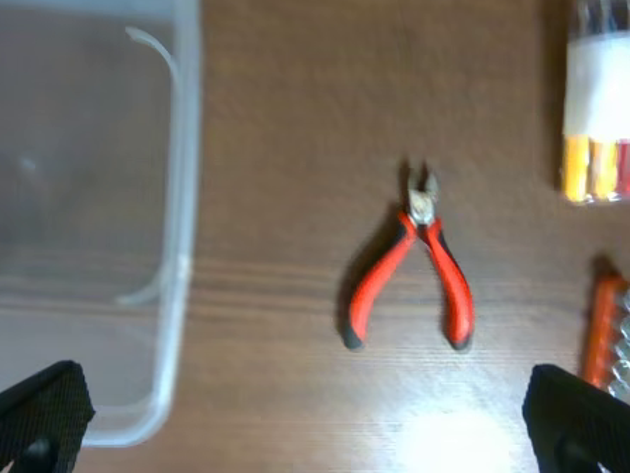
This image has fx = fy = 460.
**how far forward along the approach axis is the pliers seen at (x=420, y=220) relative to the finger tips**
Roughly 0.161 m.

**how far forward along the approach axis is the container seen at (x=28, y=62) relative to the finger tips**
Roughly 0.177 m.

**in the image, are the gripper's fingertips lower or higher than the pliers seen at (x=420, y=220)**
In the image, the gripper's fingertips appear lower than the pliers seen at (x=420, y=220).

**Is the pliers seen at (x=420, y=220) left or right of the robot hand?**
Right for the pliers seen at (x=420, y=220).

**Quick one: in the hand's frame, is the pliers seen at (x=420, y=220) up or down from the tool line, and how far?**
Shift 0.037 m down.

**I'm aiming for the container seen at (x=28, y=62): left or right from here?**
Left for the container seen at (x=28, y=62).

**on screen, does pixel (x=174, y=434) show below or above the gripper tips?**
Pixel (x=174, y=434) appears below the gripper tips in the frame.

